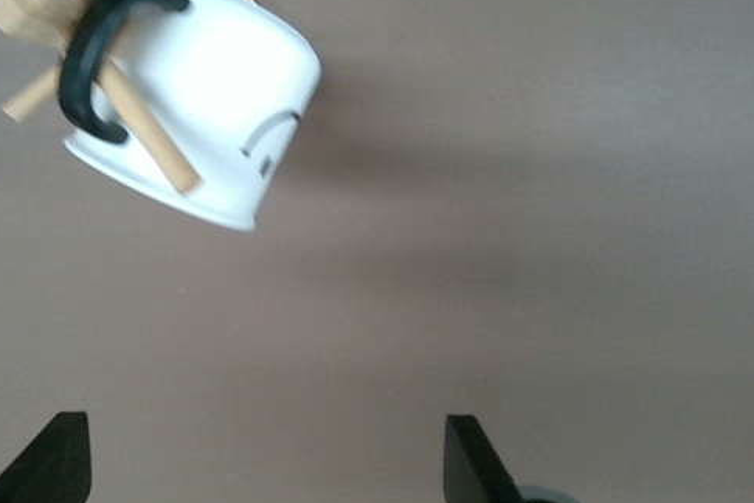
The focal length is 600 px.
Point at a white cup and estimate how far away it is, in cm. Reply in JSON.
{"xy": [227, 73], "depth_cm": 25.3}
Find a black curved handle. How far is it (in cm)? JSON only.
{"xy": [103, 19], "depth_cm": 21.9}
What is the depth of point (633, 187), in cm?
55.2
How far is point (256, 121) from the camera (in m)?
0.265
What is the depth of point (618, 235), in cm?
55.8
